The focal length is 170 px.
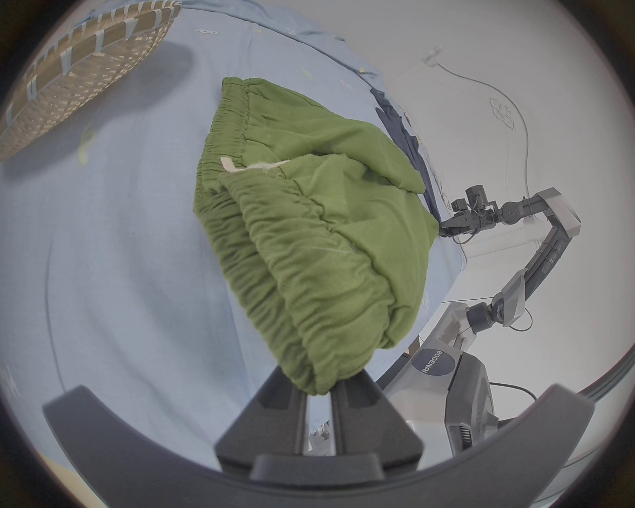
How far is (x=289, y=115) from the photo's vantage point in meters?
0.16

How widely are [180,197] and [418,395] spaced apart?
0.34 meters

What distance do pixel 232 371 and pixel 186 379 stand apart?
31 mm

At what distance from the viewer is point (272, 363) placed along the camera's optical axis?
0.11 m

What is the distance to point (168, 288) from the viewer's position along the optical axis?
0.09m

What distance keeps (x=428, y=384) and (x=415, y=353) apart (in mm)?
84

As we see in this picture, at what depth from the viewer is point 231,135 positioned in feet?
0.39

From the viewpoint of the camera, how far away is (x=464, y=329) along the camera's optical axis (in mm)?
372

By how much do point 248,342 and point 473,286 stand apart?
1073mm

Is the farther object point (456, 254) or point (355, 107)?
point (456, 254)

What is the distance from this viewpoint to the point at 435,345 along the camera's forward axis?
267mm

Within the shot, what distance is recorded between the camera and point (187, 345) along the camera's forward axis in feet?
0.27

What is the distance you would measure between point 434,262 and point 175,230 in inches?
19.78

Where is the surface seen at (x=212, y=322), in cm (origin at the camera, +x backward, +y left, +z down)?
(-9.7, 6.9, 4.5)

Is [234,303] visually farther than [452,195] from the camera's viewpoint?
No

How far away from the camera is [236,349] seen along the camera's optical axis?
0.10 meters

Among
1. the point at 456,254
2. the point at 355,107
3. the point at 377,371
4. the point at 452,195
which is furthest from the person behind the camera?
the point at 452,195

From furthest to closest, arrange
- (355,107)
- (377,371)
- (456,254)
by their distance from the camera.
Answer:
(456,254), (355,107), (377,371)

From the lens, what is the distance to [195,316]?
9.1 cm

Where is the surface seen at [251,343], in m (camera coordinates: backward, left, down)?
(-0.107, 0.047, 0.063)

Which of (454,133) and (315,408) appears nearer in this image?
(315,408)

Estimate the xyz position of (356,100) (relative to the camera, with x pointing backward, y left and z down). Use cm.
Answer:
(-38.9, -11.3, -44.9)
